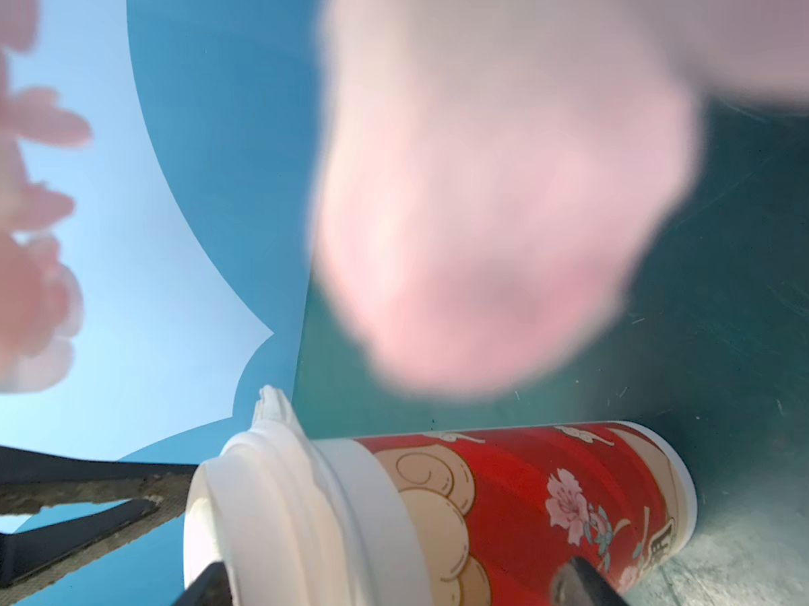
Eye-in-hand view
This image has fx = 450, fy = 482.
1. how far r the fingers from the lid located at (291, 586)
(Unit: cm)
2.0 cm
